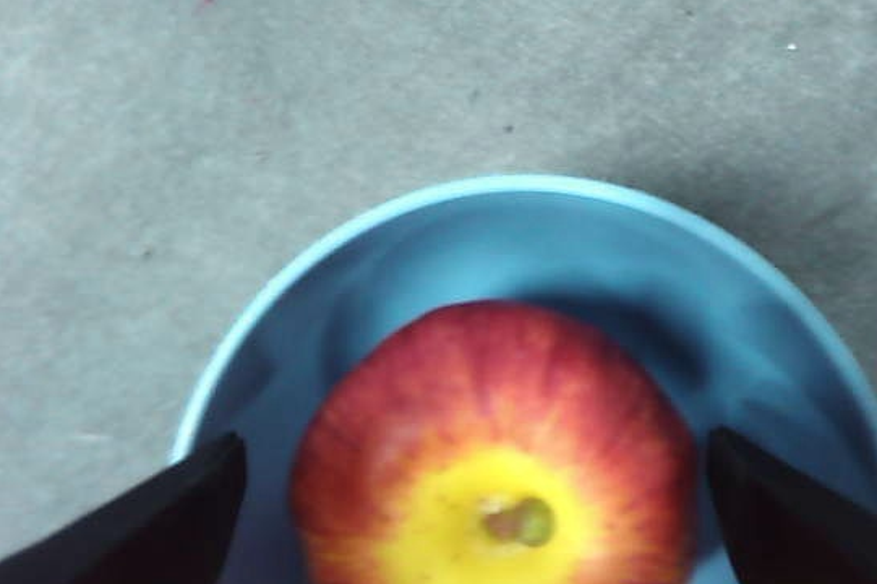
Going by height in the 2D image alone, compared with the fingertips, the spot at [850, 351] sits higher.
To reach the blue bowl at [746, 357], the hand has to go right.
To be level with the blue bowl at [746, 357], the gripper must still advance 2 cm.
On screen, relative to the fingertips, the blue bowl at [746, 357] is higher.
